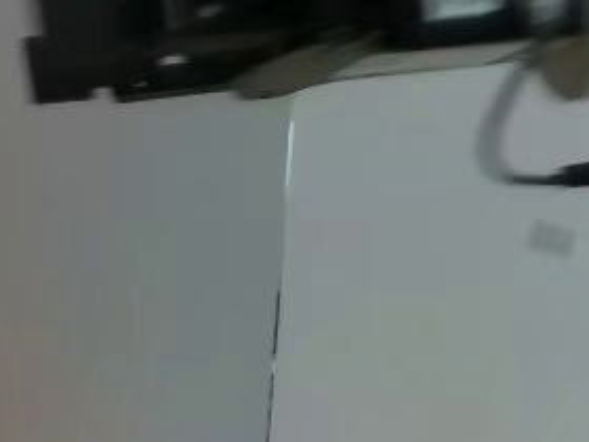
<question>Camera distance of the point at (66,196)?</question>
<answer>70.3 cm</answer>
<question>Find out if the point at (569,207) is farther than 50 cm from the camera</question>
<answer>Yes</answer>
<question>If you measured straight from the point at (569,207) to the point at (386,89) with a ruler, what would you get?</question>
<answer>15.5 cm</answer>
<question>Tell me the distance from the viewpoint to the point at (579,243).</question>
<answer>86.9 cm</answer>
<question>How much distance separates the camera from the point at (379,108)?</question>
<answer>92.2 cm</answer>
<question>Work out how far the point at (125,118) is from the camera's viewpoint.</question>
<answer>74.9 cm</answer>
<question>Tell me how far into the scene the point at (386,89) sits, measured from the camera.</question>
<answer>92.0 cm</answer>
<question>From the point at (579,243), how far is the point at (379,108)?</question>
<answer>17.1 cm</answer>
